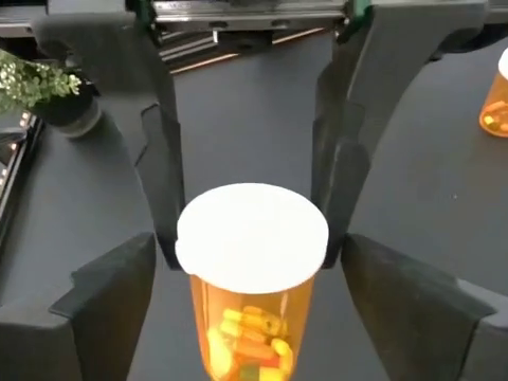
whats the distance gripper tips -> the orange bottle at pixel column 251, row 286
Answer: About 2.3 centimeters from the orange bottle at pixel column 251, row 286.
